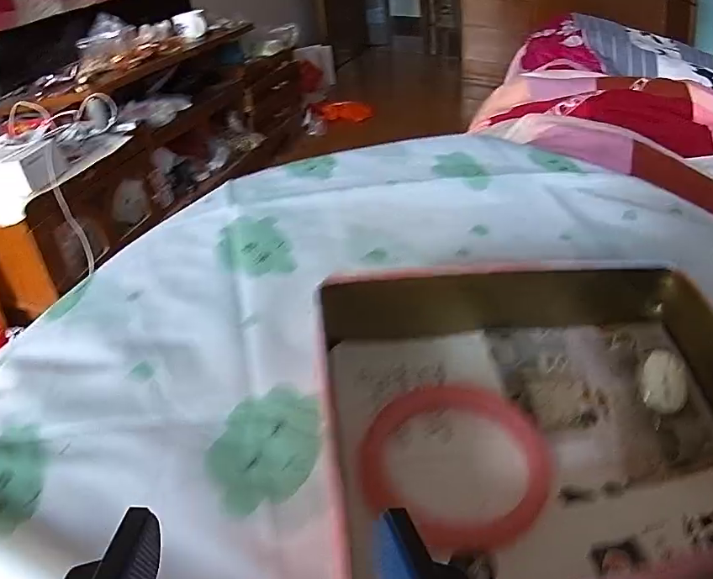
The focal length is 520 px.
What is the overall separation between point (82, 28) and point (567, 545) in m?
1.651

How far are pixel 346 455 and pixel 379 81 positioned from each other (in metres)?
3.115

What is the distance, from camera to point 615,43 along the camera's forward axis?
109.4 centimetres

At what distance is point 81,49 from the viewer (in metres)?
1.223

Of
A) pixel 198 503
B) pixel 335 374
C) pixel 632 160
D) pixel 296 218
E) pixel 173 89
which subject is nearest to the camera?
pixel 198 503

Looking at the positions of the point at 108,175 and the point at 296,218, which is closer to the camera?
the point at 296,218

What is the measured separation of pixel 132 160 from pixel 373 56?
2863mm

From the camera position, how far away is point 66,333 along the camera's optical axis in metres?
0.252

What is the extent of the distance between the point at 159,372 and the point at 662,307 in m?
0.268

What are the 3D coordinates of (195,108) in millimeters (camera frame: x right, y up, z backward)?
(-451, 555, -1430)

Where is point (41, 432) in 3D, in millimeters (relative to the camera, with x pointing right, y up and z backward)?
(-141, -61, -195)

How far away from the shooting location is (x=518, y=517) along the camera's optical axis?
0.175 m

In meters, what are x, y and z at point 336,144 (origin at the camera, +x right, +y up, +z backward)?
(-0.065, 0.595, -2.072)

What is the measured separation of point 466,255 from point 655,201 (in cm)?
19.5

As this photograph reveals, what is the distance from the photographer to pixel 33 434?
0.194 meters

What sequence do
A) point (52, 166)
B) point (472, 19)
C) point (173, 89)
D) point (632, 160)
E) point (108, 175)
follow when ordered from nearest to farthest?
point (632, 160), point (52, 166), point (108, 175), point (173, 89), point (472, 19)

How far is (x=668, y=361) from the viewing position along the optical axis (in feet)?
0.699

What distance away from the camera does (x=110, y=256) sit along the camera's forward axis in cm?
117.5

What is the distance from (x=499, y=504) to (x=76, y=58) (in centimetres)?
159.2

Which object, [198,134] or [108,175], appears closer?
[108,175]

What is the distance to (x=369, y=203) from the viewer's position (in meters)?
0.357

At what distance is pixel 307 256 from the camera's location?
310 millimetres
